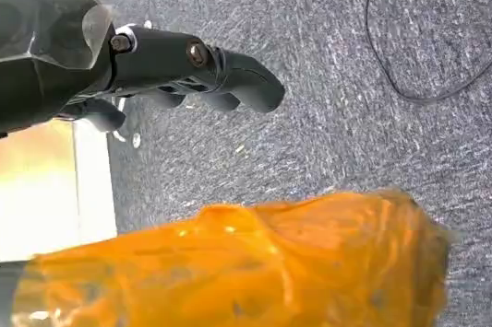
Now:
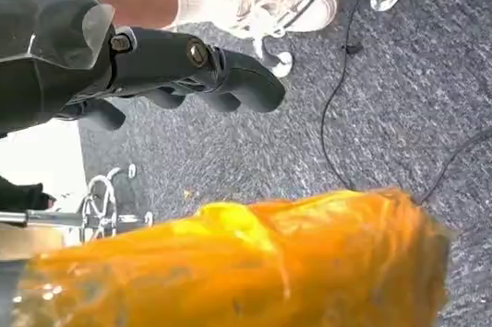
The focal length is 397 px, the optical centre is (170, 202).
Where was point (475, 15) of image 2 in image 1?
out of view
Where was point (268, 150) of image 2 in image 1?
[301, 15]
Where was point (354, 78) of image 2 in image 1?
out of view
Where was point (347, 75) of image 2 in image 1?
out of view
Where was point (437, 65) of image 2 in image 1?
out of view
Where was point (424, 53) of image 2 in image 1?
out of view
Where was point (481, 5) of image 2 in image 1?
out of view
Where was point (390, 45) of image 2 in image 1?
out of view
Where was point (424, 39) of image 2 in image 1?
out of view
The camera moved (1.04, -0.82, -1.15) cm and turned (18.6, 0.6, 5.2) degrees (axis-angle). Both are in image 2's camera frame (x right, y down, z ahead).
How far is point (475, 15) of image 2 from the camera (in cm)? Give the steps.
In image 1: out of view, so can't triangulate
Depth by eye ~ 47.5 cm
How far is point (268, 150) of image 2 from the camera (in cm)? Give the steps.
In image 1: (301, 15)
Lens distortion: small
Without the rotation = (301, 15) rotated by (-18.6, -0.6, -5.2) degrees = (274, 147)
Disparity in x = 274 - 268 = 6 px, too small to triangulate
Depth by eye ~ 75.7 cm
